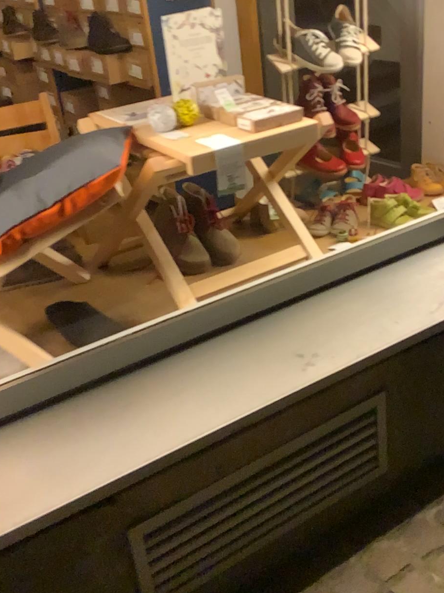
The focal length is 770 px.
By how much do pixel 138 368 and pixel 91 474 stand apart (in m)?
0.33

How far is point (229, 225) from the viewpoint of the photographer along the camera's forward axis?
2.27 meters

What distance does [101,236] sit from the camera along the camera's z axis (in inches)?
82.3

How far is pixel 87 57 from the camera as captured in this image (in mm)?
3471

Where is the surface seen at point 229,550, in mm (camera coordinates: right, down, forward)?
(16, 520, 1599)

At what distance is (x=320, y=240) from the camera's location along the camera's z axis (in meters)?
2.10

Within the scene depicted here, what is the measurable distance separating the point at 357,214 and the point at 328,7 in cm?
103

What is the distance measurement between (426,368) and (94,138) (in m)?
0.90

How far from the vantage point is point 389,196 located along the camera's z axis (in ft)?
7.54

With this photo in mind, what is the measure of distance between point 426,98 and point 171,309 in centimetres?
119

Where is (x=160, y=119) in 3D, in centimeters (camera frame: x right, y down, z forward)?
(-14, -41, 180)

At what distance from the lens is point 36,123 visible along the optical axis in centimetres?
264

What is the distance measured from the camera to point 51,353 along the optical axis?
172 centimetres

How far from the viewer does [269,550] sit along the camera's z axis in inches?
65.4

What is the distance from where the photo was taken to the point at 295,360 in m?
1.60

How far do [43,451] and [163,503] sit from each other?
9.5 inches

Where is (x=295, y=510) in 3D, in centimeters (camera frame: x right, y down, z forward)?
(16, 46, 167)
